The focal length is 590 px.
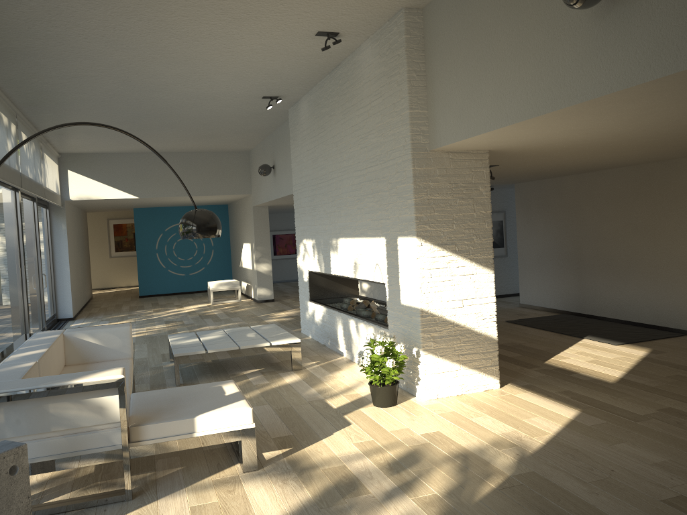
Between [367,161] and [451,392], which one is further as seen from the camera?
[367,161]

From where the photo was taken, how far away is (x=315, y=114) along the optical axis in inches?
272

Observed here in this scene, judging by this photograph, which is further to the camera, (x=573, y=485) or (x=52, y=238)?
(x=52, y=238)

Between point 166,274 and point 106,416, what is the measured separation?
11949 millimetres

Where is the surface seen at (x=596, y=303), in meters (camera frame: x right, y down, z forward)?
(3.35, 0.71, 7.86)

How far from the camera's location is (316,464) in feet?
11.5

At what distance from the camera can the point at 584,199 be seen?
795 centimetres

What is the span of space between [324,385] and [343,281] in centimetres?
266

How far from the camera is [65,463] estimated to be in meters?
3.13

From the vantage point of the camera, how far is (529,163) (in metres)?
6.13

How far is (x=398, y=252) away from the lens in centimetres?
494

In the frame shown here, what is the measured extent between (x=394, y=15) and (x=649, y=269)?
4449 mm

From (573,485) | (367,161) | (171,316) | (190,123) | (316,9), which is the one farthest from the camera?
(171,316)

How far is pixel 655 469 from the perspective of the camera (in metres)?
3.18

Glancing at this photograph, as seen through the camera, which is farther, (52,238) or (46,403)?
(52,238)

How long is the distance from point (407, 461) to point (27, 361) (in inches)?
96.9

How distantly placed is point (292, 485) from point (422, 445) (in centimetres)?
91

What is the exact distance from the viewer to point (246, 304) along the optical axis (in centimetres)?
1186

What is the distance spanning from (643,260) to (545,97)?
15.1ft

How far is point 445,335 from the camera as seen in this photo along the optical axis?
186 inches

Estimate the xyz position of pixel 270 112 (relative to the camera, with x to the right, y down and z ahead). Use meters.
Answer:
(-1.01, -1.89, 8.19)

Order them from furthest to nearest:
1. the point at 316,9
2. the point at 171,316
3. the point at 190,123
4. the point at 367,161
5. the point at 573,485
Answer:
the point at 171,316 > the point at 190,123 > the point at 367,161 > the point at 316,9 > the point at 573,485

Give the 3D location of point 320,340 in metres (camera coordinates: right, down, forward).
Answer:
(-0.28, 1.11, 7.30)
